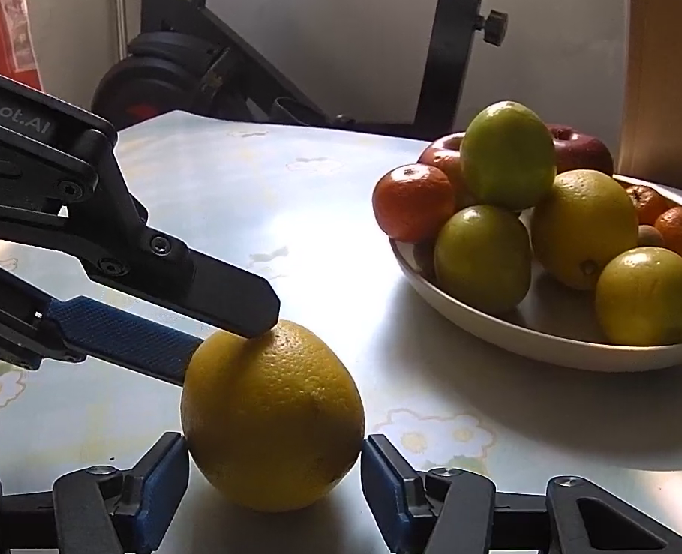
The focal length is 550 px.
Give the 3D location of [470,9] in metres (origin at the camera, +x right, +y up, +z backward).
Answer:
(0.199, 0.398, -0.750)

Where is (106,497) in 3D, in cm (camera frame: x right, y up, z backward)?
(-4.1, -3.9, -8.6)

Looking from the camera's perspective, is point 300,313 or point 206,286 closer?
point 206,286

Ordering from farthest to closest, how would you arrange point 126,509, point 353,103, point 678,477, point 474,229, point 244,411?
point 353,103 > point 474,229 > point 678,477 > point 244,411 > point 126,509

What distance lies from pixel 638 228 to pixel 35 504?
0.863ft

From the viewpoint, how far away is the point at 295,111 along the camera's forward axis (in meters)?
0.780

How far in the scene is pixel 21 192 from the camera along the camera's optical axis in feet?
0.382

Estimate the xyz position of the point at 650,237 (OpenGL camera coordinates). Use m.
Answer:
(0.161, 0.023, -0.258)

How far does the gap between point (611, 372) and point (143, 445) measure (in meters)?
0.194

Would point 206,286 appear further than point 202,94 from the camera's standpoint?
No

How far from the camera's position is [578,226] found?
9.33 inches

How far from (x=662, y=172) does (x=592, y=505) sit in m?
0.466

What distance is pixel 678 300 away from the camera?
7.77 inches

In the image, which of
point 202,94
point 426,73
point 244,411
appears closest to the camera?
point 244,411

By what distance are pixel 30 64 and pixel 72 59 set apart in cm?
49.1

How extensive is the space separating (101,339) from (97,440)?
51 millimetres

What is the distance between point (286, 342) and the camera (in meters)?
0.133

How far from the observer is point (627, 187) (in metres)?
0.328

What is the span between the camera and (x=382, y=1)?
108.3 centimetres

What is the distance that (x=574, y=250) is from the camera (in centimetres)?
23.9

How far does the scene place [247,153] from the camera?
495 mm

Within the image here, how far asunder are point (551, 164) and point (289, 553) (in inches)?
7.72

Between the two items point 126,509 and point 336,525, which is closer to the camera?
point 126,509
